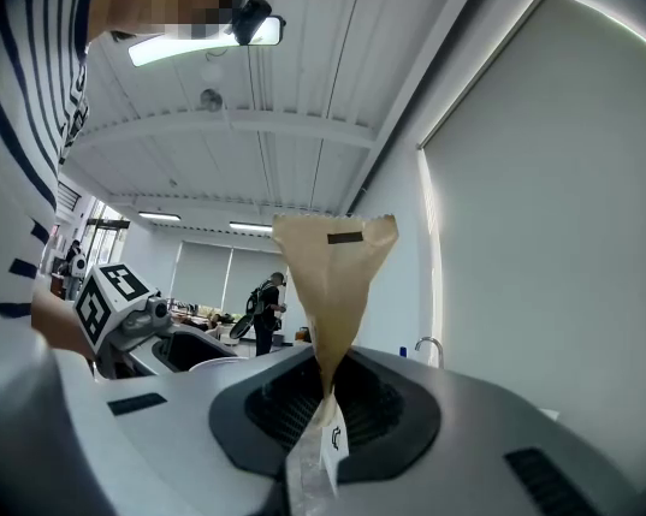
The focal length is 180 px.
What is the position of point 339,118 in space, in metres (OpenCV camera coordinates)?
(0.153, -1.364, 1.502)

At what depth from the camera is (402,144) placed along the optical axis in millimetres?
1397

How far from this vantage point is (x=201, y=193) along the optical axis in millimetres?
2941

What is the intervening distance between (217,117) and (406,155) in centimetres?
177.0

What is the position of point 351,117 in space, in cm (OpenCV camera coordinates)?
(26.7, -136.0, 147.1)

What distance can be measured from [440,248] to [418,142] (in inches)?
38.75

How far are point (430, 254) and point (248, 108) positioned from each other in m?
2.069

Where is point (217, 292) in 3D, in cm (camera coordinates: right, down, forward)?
(-286.0, 94.5, 450.5)

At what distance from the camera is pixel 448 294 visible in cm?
95.3

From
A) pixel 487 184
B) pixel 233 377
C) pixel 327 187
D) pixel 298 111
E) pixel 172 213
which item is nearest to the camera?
pixel 233 377

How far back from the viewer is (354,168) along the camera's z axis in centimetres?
219.7

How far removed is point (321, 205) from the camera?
3183 millimetres

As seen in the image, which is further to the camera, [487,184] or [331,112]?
[331,112]

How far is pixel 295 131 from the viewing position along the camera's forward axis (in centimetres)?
148.2

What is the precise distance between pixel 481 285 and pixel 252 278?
4923 mm

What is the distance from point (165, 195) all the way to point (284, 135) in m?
3.093

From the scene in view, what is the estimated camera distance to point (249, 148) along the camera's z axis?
1946 millimetres

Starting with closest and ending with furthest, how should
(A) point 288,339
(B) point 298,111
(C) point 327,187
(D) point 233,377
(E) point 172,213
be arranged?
(D) point 233,377, (B) point 298,111, (C) point 327,187, (E) point 172,213, (A) point 288,339

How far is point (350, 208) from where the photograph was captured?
3032 millimetres

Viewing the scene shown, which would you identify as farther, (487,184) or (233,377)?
(487,184)

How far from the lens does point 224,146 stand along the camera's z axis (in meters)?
1.886

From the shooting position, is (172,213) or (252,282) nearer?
(172,213)

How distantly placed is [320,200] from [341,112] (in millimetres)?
1649
